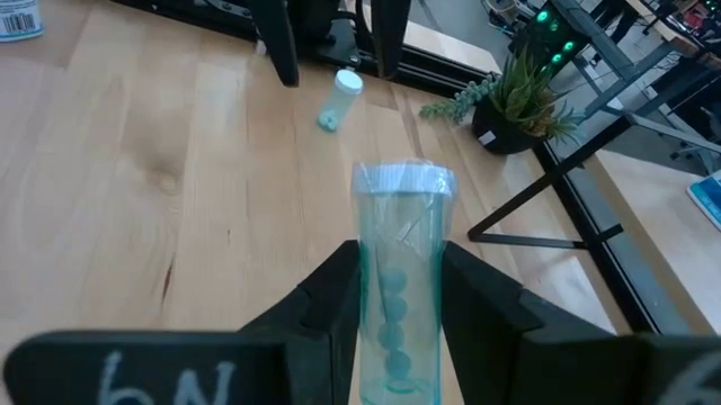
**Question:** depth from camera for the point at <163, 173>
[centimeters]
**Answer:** 27.7 centimeters

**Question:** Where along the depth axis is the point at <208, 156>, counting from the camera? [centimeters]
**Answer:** 30.3 centimeters

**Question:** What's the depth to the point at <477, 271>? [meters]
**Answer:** 0.084 meters

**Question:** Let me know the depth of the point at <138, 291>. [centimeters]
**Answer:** 22.4 centimeters

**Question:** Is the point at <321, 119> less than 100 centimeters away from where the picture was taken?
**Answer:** yes

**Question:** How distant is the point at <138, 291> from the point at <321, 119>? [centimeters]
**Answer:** 23.3 centimeters

